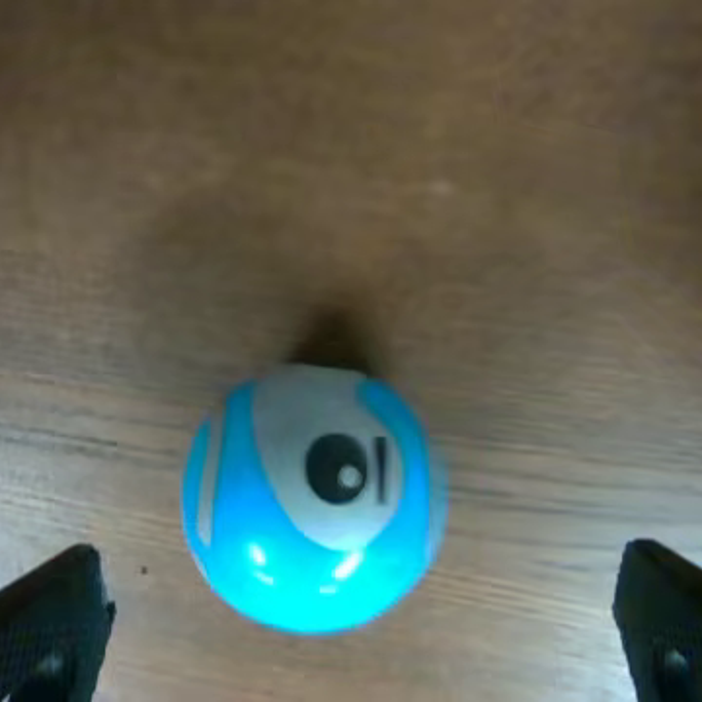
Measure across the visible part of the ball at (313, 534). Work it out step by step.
Physical size ≈ 5.5 cm
Edge pixels: (313, 365), (313, 632)
Size in the image = 632 − 365 = 267 px
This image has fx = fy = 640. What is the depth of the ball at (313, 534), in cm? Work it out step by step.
Depth = focal length × physical size / size in the image = 640 × 5.5 / 267 = 13.2 cm
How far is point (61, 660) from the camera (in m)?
0.08
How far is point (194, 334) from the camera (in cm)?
17.3
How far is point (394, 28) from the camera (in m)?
0.15
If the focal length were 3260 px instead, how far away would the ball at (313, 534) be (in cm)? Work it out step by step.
Depth = focal length × physical size / size in the image = 3260 × 5.5 / 267 = 67.2 cm
